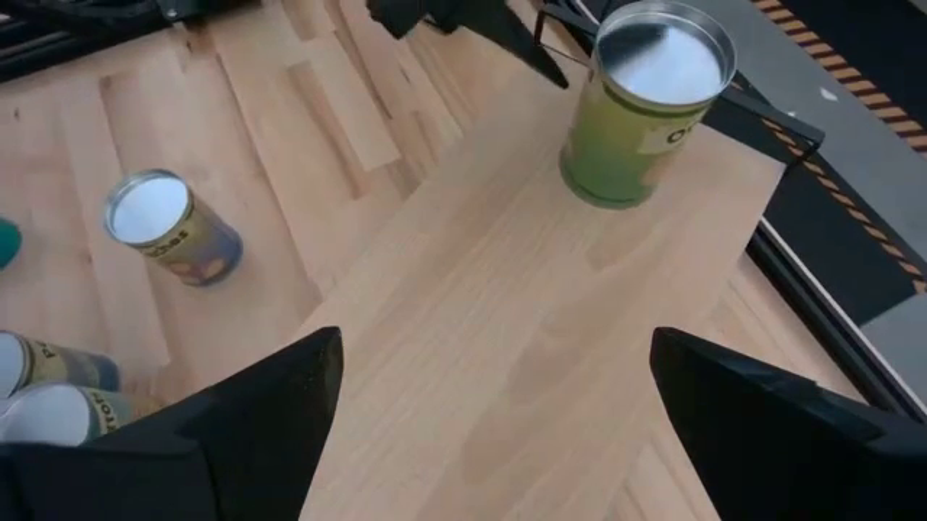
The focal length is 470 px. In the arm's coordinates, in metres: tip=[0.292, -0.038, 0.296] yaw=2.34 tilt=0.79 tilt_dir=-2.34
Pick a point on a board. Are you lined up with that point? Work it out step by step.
Board: at (523, 333)
Going straight down, the gripper lands at: (489, 420)
Error right in the picture: about 0.020 m
Error up in the picture: about 0.048 m
Picture right, in the arm's axes = (cos(yaw), sin(yaw)) = (cos(2.34), sin(2.34)) = (-0.696, 0.718)
Picture up, in the arm's axes = (-sin(yaw), cos(yaw)) = (-0.718, -0.696)
Move = error right * picture right + error up * picture up = 0.020 * (-0.696, 0.718) + 0.048 * (-0.718, -0.696) = (-0.048, -0.019) m
Target = tip + move = (0.292, -0.038) + (-0.048, -0.019) = (0.244, -0.057) m
Length of the move = sqrt((-0.048)^2 + (-0.019)^2) = 0.052 m
Lined up (within 0.02 m)? 0.052 >= 0.02, so no
